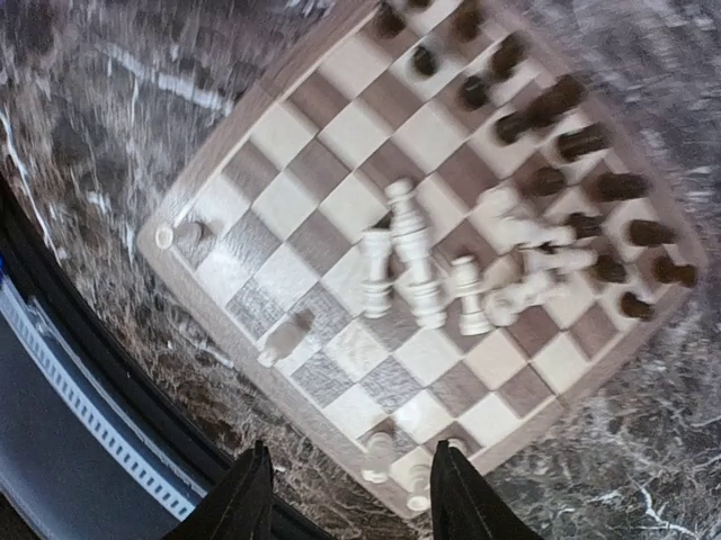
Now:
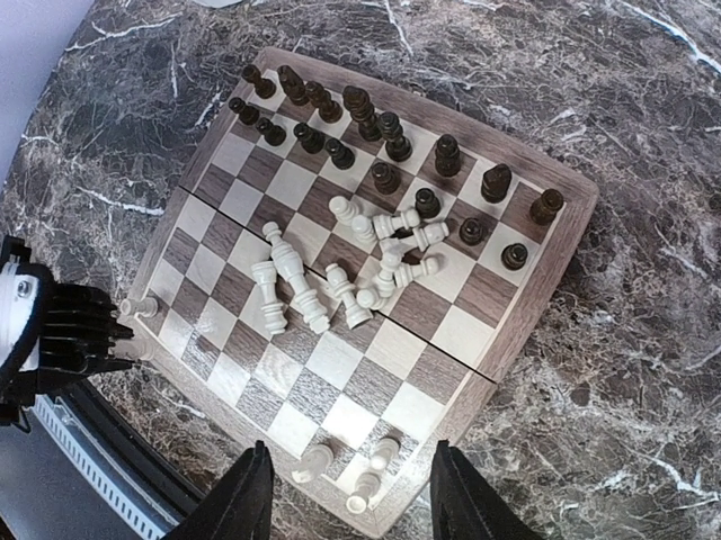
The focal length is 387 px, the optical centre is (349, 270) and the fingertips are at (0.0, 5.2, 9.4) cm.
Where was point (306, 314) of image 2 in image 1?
[419, 307]
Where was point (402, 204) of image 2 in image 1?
[552, 215]
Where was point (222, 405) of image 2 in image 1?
[272, 372]
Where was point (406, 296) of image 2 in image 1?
[525, 312]
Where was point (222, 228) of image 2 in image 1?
[318, 163]
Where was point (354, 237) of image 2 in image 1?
[489, 231]
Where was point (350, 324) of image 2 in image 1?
[468, 331]
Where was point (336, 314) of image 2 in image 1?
[447, 310]
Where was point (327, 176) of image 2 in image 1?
[475, 146]
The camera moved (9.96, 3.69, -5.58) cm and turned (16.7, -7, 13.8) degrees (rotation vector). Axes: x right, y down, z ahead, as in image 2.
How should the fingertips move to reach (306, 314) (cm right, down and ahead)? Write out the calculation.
Match in image 1: (419, 307)
Lens distortion: small
With the camera's turn undone = (419, 307) rotated by (-16.7, 7, -13.8) degrees = (498, 403)
Shift in x = 498 − 306 = 192 px
Pixels from centre = 498 − 349 = 149 px
Depth = (focal length × move right − pixels from centre × move ahead) / shift = (387 × 9.96 − 149 × (-5.58)) / 192 = (3854.52 − (-831.42)) / 192 = 4685.94 / 192 = 24.4 cm
Right of the camera = (x − centre x) × depth / focal length = (306 − 349) × 24.4 / 387 = -2.7 cm
Down from the camera = (y − centre y) × depth / focal length = (314 − 270) × 24.4 / 387 = 2.8 cm
From the fingertips = (right, down, depth) − fingertips = (-2.7, 2.8, 24.4) − (0.0, 5.2, 9.4) = (-2.7, -2.4, 15.0) cm
Between the fingers? no
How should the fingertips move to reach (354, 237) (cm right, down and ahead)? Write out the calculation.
Match in image 1: (489, 231)
Lens distortion: small
With the camera's turn undone = (489, 231) rotated by (-16.7, 7, -13.8) degrees = (545, 304)
Shift in x = 545 − 354 = 191 px
Pixels from centre = 545 − 349 = 196 px
Depth = (focal length × move right − pixels from centre × move ahead) / shift = (387 × 9.96 − 196 × (-5.58)) / 191 = (3854.52 − (-1093.68)) / 191 = 4948.2 / 191 = 25.9 cm
Right of the camera = (x − centre x) × depth / focal length = (354 − 349) × 25.9 / 387 = 0.3 cm
Down from the camera = (y − centre y) × depth / focal length = (237 − 270) × 25.9 / 387 = -2.2 cm
From the fingertips = (right, down, depth) − fingertips = (0.3, -2.2, 25.9) − (0.0, 5.2, 9.4) = (0.3, -7.4, 16.5) cm
Between the fingers? no
